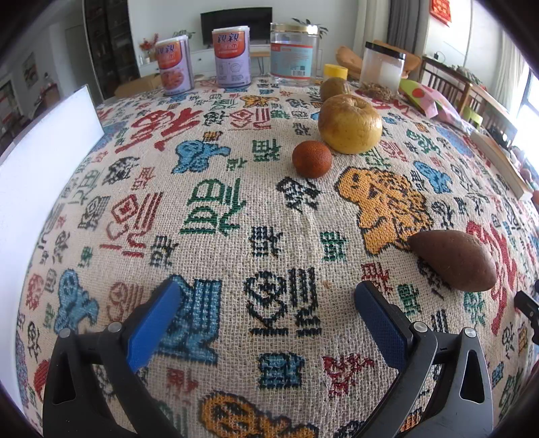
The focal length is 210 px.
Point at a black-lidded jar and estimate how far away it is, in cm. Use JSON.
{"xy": [382, 69], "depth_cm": 27.1}
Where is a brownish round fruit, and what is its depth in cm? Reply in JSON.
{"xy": [334, 88], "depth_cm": 24.1}
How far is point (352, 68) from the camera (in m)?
1.297
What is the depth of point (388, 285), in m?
0.110
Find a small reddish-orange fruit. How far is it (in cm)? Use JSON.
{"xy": [312, 158], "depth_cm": 14.9}
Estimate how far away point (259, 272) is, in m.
0.119
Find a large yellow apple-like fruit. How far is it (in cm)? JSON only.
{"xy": [349, 123], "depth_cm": 15.3}
